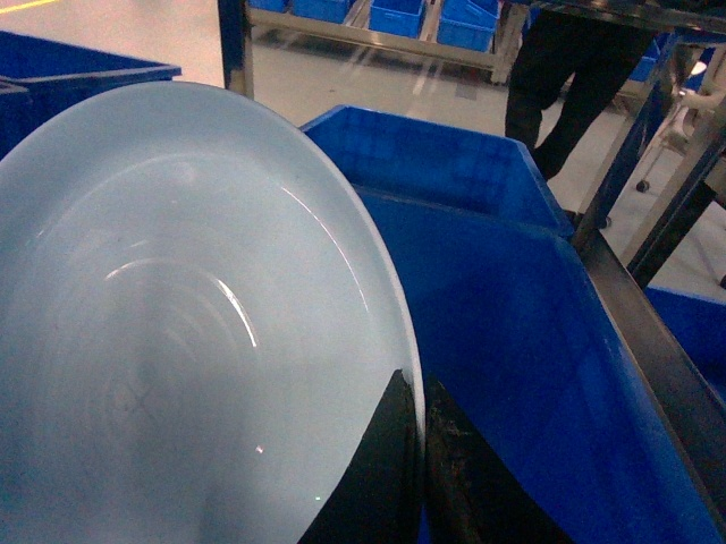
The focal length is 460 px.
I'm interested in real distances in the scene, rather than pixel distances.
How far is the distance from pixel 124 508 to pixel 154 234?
0.077 metres

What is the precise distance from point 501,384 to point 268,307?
0.337 m

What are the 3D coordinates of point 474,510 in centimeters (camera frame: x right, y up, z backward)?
(1.5, -3.2, -6.3)

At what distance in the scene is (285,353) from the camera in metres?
0.117

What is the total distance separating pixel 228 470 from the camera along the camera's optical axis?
0.117 m

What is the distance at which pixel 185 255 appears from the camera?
13.2 centimetres

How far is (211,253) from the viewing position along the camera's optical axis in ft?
0.423

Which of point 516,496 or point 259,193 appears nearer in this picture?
point 516,496

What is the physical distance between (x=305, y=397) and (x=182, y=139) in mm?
78

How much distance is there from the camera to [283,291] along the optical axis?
0.119 m

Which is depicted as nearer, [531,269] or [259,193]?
[259,193]

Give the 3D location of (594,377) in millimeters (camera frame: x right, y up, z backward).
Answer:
(132, -56, -262)

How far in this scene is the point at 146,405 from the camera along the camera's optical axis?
12.9 centimetres

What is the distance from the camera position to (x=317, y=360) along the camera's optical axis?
112 millimetres

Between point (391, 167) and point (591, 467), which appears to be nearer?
point (591, 467)

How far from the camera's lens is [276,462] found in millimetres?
112

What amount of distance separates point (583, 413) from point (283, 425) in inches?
8.49

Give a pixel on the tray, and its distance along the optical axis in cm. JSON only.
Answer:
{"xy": [169, 341], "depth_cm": 13.0}
